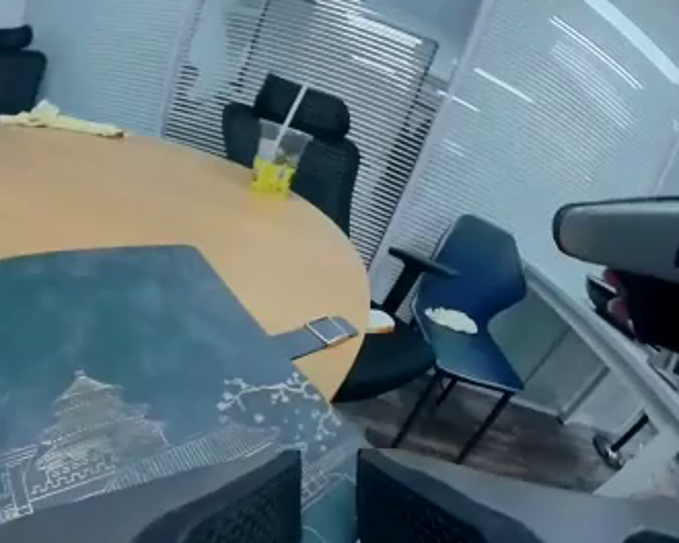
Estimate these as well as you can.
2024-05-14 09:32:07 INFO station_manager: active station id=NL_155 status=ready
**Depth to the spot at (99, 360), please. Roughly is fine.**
around 12 centimeters

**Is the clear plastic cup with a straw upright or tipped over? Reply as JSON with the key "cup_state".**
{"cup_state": "upright"}

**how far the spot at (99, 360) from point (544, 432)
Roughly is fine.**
around 196 centimeters

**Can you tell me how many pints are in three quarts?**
Six pints

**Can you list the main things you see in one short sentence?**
I see a wooden table, a clear cup with a straw, a dark teal item with white line drawings, several chairs and window blinds.

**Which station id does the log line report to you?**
NL_155

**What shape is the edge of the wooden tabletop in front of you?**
The tabletop has a rounded, curved edge.

